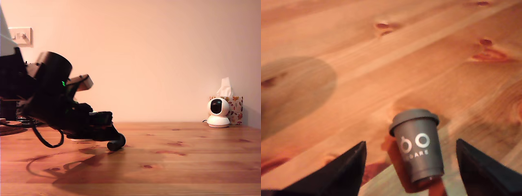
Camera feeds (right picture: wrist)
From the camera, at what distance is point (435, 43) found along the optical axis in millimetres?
258

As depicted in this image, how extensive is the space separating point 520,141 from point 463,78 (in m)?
0.08

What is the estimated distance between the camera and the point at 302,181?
0.09 m

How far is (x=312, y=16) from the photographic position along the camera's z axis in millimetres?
293

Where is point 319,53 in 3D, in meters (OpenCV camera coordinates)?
(-0.078, -0.048, 0.241)

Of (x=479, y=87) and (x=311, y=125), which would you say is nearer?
(x=311, y=125)

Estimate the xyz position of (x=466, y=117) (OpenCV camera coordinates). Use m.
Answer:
(0.064, 0.017, 0.184)

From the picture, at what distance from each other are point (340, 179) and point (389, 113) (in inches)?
3.88

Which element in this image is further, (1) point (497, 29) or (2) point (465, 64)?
(1) point (497, 29)

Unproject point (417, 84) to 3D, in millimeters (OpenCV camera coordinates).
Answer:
(26, -13, 210)

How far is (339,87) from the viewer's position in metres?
0.21

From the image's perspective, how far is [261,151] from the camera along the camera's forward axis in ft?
0.53

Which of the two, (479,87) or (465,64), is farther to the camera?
(465,64)

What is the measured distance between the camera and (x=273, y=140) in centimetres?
16.9

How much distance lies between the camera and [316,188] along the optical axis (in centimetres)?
8.0

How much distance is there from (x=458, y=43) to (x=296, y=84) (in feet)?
0.60

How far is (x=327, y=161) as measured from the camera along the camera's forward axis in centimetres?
15.7

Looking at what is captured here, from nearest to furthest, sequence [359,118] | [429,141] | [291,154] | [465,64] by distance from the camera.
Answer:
[429,141] < [291,154] < [359,118] < [465,64]

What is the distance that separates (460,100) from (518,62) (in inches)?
3.66

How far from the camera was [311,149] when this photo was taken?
0.16 meters

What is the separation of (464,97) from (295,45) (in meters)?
0.19

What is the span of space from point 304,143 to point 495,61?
0.20m

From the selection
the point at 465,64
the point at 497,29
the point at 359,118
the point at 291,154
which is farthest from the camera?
the point at 497,29
